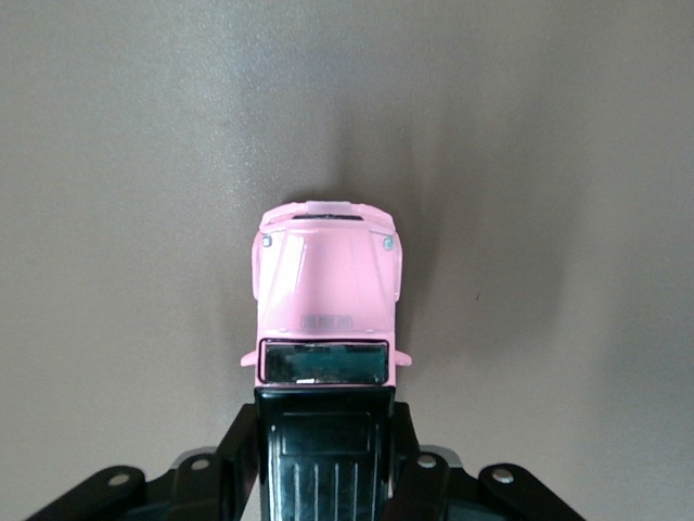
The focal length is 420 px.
Prompt: How far apart, point to point, are point (320,153) and the pink jeep toy @ (326,293)? Round it. Use a full sentence.
Response: From point (320,153) to the pink jeep toy @ (326,293) it is 6 cm.

Prompt: What's the camera depth reading for point (320,153)? Round it. Use a full sentence.
Response: Point (320,153) appears at a camera distance of 16 cm.

Prompt: What is the true 3D distance from point (618,87) to point (387,107)? Round it. Use a full sentence.
Response: Point (618,87) and point (387,107) sit about 9 cm from each other.

Prompt: Need the farther of the pink jeep toy @ (326,293) and point (578,189) from the camera. Use a full sentence.
Response: Of the pink jeep toy @ (326,293) and point (578,189), the more remote from the camera is point (578,189).

Prompt: Work out whether point (654,365) or point (618,87) is the more distant one. Use a full sentence.
Response: Of point (654,365) and point (618,87), the one sitting further away is point (654,365).

Prompt: How far is point (76,180) from me, looking through this camera? Round it. Use a full sentence.
Response: The distance between the lens and point (76,180) is 16 cm.

